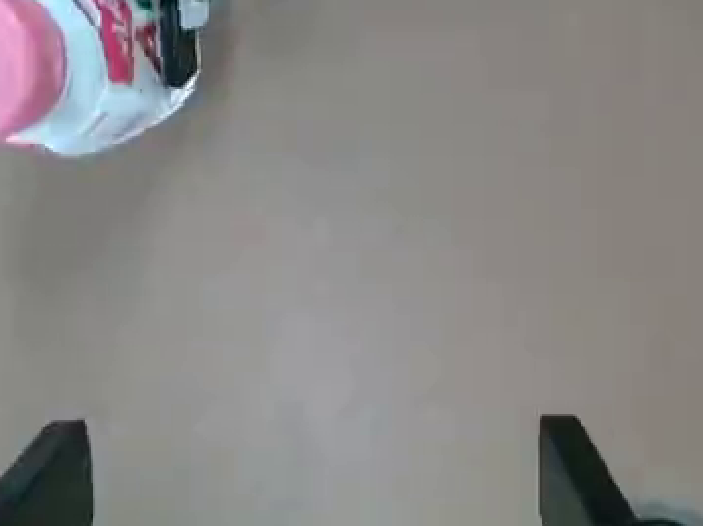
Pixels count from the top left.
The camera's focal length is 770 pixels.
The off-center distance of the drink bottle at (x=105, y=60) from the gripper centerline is 7.6 centimetres left.
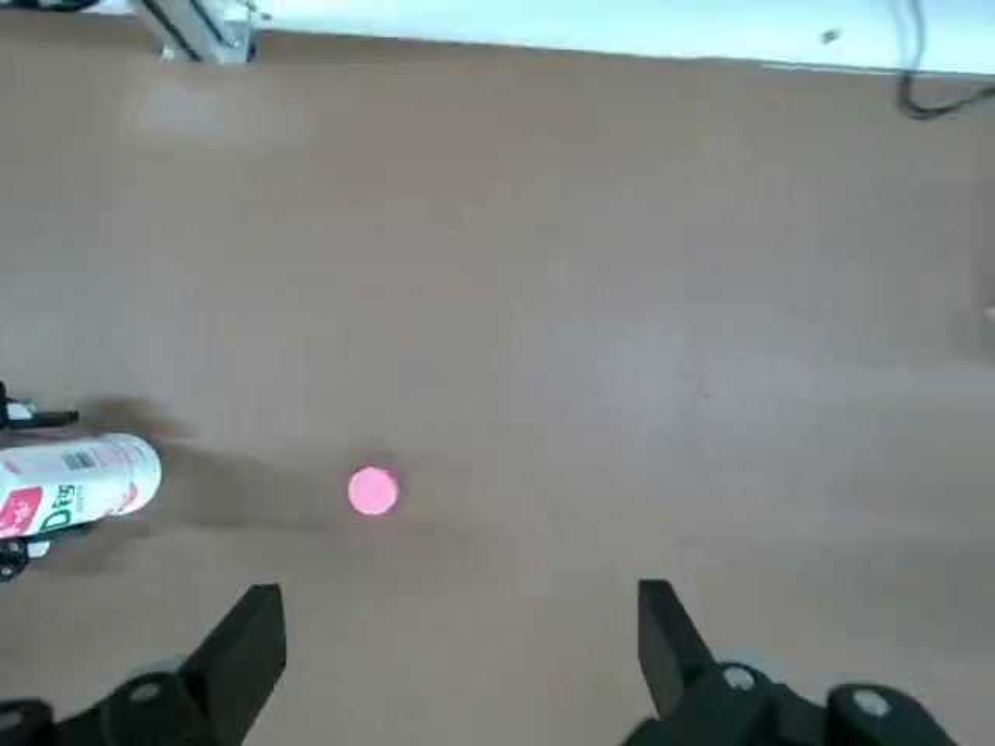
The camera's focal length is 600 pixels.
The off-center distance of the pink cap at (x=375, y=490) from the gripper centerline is 9.7 centimetres left.
